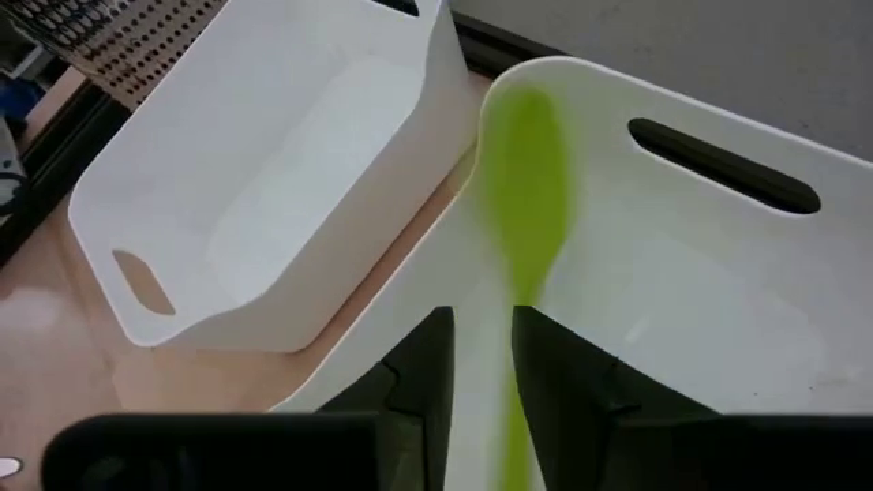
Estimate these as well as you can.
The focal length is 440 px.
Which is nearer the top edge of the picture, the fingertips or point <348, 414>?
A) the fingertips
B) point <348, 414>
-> A)
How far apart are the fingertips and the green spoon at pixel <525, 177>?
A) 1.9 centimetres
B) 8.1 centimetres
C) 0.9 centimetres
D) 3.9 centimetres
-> B)
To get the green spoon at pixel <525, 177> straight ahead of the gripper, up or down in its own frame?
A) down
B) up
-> B)
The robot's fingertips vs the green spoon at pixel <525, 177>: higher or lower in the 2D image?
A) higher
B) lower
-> B)
